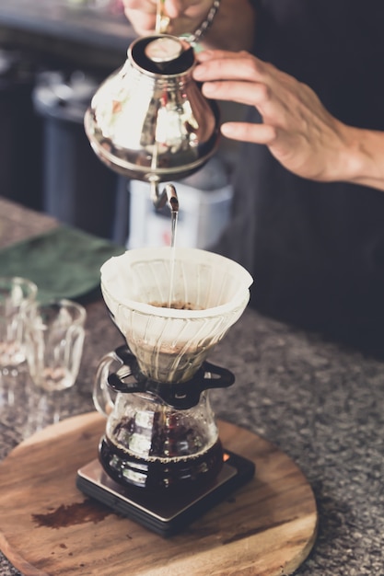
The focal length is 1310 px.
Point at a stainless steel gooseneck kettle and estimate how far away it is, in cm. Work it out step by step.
Pixel: (153, 115)
Edges: (153, 200), (158, 34)
Span in the image = sqrt((158 - 153)^2 + (200 - 34)^2) = 166 px
True span: about 14.2 cm
Distance = focal length * true span / span in the image = 1310 * 14.2 / 166 = 112.1 cm
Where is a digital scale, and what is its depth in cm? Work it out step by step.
Pixel: (167, 505)
Edges: (86, 494), (251, 478)
Span in the image = sqrt((251 - 86)^2 + (494 - 478)^2) = 166 px
True span: about 13.6 cm
Distance = focal length * true span / span in the image = 1310 * 13.6 / 166 = 107.3 cm
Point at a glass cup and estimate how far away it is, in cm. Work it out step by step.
Pixel: (54, 343)
Edges: (51, 391), (59, 300)
Span in the image = sqrt((59 - 51)^2 + (391 - 300)^2) = 91 px
True span: about 8.9 cm
Distance = focal length * true span / span in the image = 1310 * 8.9 / 91 = 128.1 cm
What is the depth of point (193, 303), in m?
1.106
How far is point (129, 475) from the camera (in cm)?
106.8
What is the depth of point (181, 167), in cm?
115.1
